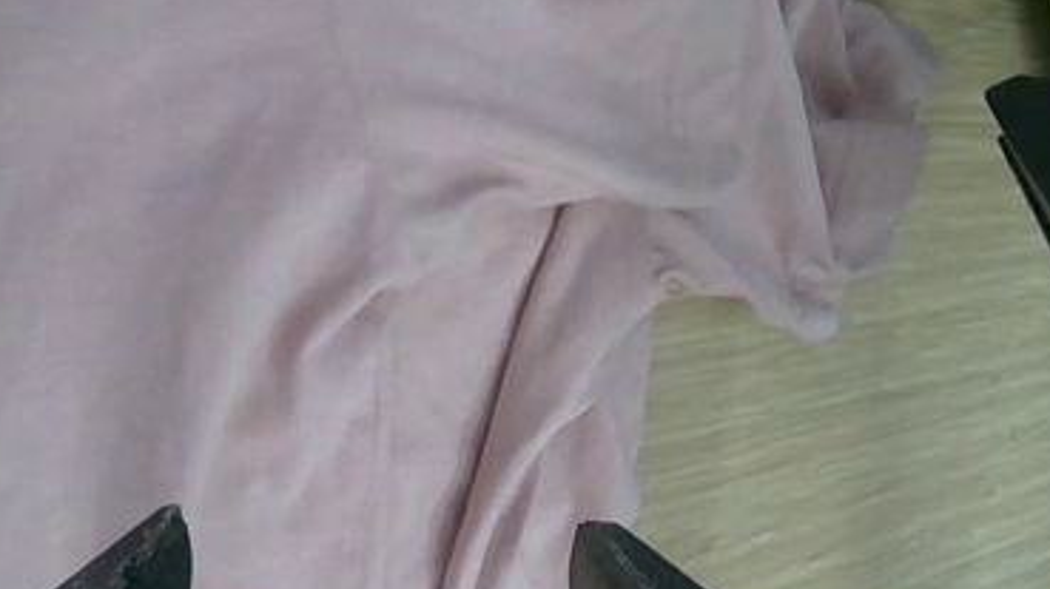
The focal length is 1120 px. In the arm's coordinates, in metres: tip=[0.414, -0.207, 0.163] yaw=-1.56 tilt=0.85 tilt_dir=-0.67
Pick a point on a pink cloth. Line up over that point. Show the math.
Pink cloth: pixel (362, 49)
Where the gripper would land: (34, 352)
Offset right in the picture ~ 0.086 m
Offset up in the picture ~ 0.070 m
Picture right, in the arm's axes = (cos(yaw), sin(yaw)) = (cos(-1.56), sin(-1.56)) = (0.011, -1.000)
Picture up, in the arm's axes = (-sin(yaw), cos(yaw)) = (1.000, 0.011)
Move = offset right * picture right + offset up * picture up = 0.086 * (0.011, -1.000) + 0.070 * (1.000, 0.011) = (0.071, -0.085) m
Target = tip + move = (0.414, -0.207) + (0.071, -0.085) = (0.485, -0.292) m
Distance to move = sqrt(0.071**2 + (-0.085)**2) = 0.111 m
Lined up before moving (within 0.02 m)? 0.111 >= 0.02, so no
